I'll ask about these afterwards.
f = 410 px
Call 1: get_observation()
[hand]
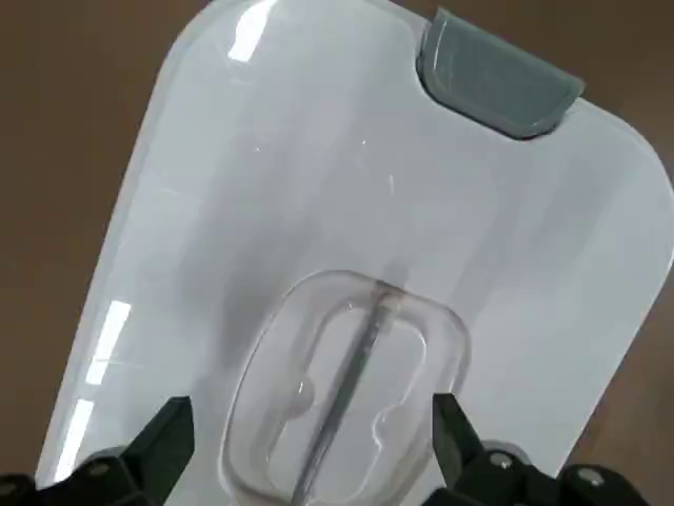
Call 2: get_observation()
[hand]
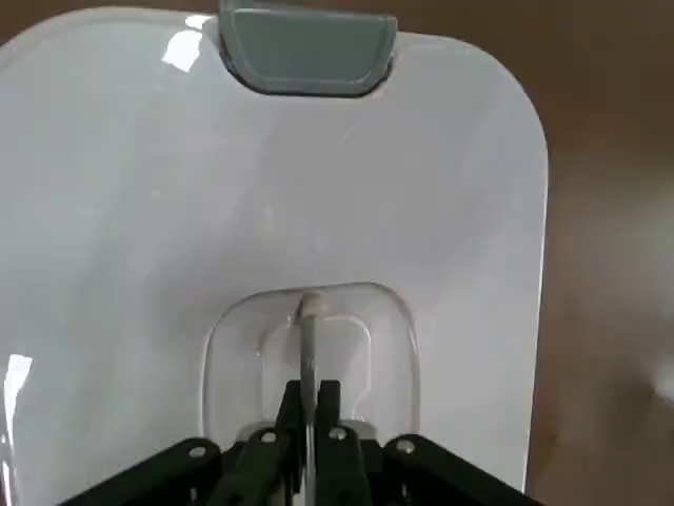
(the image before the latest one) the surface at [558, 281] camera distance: 10.1 in
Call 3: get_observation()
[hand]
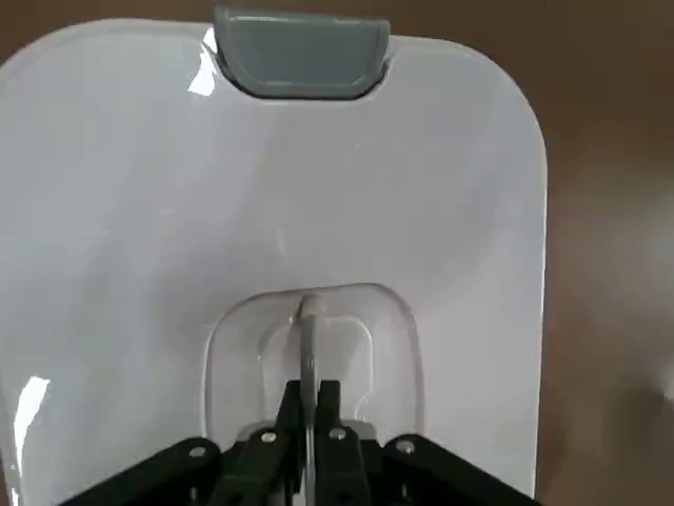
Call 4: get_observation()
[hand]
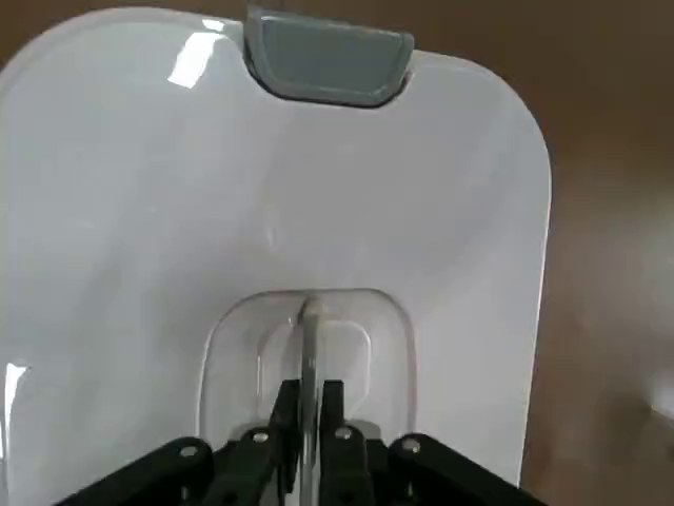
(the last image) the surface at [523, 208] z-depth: 7.7 in
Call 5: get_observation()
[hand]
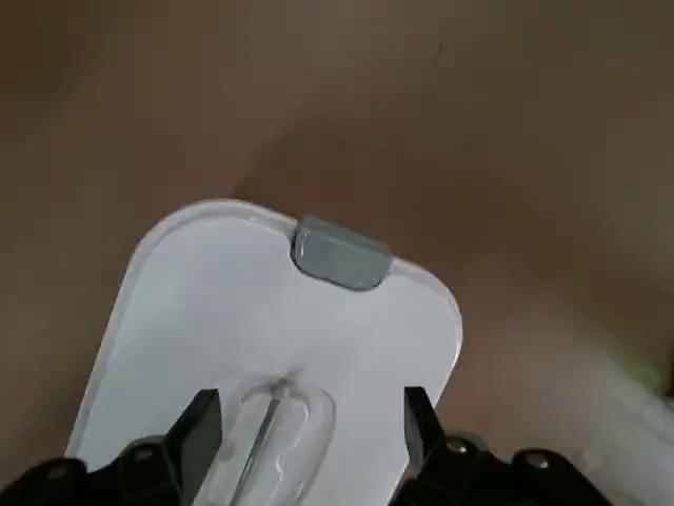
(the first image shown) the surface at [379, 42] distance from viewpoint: 7.9 in
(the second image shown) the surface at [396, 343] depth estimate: 7.5 in
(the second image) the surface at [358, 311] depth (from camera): 7.3 in
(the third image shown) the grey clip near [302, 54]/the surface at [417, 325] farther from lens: The surface at [417, 325]
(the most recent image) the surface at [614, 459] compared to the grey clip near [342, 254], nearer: The grey clip near [342, 254]
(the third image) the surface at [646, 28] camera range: 15.0 in
